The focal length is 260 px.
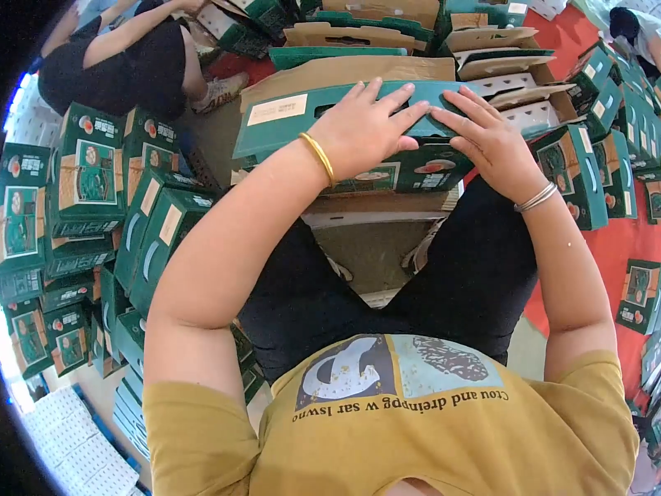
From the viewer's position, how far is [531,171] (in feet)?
0.673

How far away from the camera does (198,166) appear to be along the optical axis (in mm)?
803

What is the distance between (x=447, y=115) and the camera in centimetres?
23.2

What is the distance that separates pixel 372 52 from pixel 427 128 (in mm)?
341

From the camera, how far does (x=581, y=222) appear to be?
0.460 m

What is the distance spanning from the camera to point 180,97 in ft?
2.287

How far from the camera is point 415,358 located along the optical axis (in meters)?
0.217

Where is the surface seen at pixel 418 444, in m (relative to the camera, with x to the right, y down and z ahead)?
(0.059, 0.149, 0.142)

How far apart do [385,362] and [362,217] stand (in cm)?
33.6

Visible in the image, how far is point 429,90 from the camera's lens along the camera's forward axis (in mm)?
285

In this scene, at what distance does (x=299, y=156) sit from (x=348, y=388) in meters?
0.208

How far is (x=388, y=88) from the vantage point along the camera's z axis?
0.270m

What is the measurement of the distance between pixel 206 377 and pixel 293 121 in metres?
0.287

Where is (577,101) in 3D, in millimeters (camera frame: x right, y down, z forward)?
(845, -552, 464)

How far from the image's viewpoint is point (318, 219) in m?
0.510

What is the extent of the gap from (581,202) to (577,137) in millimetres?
199

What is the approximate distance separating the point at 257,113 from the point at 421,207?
0.348m

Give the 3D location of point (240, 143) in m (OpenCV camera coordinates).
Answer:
(-0.118, -0.130, 0.291)
